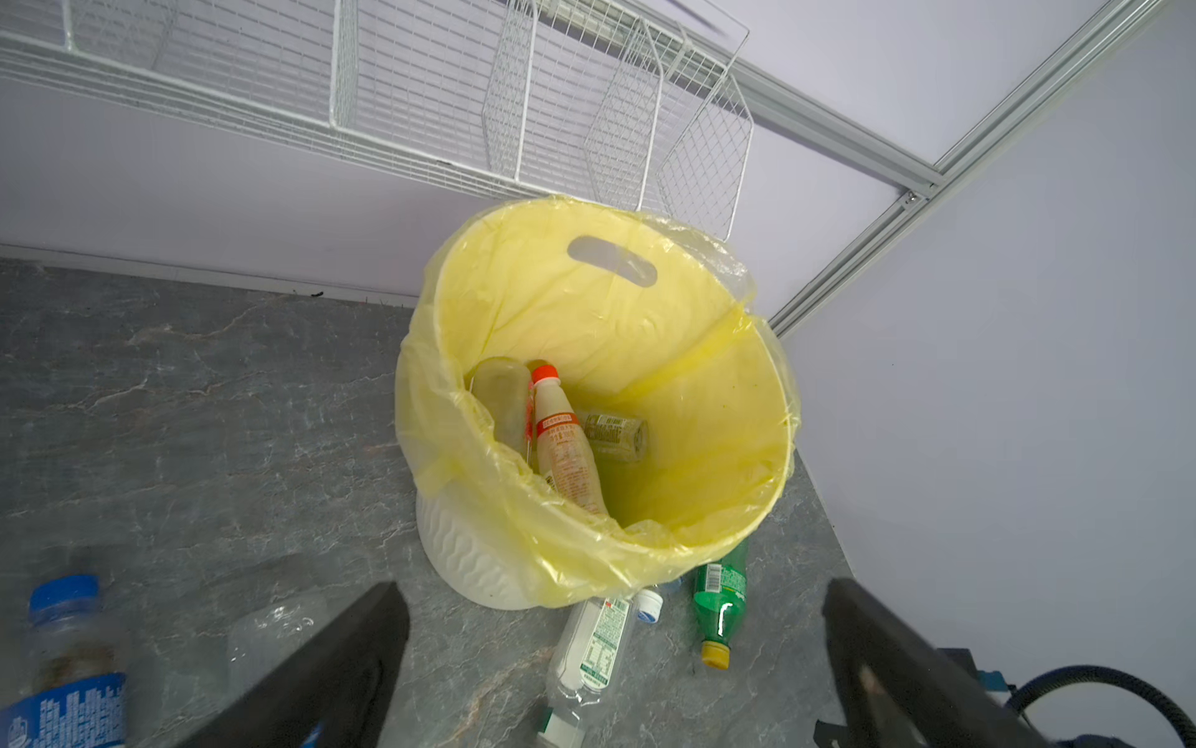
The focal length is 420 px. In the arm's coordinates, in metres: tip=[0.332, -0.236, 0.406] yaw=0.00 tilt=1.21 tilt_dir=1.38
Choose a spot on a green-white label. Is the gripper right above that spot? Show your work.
Green-white label: at (608, 629)
Where the gripper would land: (403, 713)
Error right in the image: about 0.166 m
Error up in the image: about 0.060 m
Image right, in the arm's axes = (cos(yaw), sin(yaw)) = (cos(0.00), sin(0.00)) = (1.000, 0.000)
Image up, in the arm's axes = (-sin(yaw), cos(yaw)) = (0.000, 1.000)
Move = error right * image right + error up * image up = 0.166 * (1.000, 0.000) + 0.060 * (0.000, 1.000) = (0.166, 0.060) m
Goal = tip + move = (0.332, -0.236) + (0.166, 0.060) = (0.498, -0.176) m
Distance to move = sqrt(0.166^2 + 0.060^2) = 0.177 m
Lined up (within 0.02 m)? 0.177 >= 0.02, so no
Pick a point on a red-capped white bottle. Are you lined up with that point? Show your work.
Red-capped white bottle: at (562, 445)
Where the gripper would land: (403, 713)
Error right in the image: about 0.075 m
Error up in the image: about 0.184 m
Image right, in the arm's axes = (cos(yaw), sin(yaw)) = (cos(0.00), sin(0.00)) = (1.000, 0.000)
Image up, in the arm's axes = (-sin(yaw), cos(yaw)) = (0.000, 1.000)
Move = error right * image right + error up * image up = 0.075 * (1.000, 0.000) + 0.184 * (0.000, 1.000) = (0.075, 0.184) m
Goal = tip + move = (0.332, -0.236) + (0.075, 0.184) = (0.407, -0.052) m
Distance to move = sqrt(0.075^2 + 0.184^2) = 0.199 m
Lined up (within 0.02 m)? 0.199 >= 0.02, so no
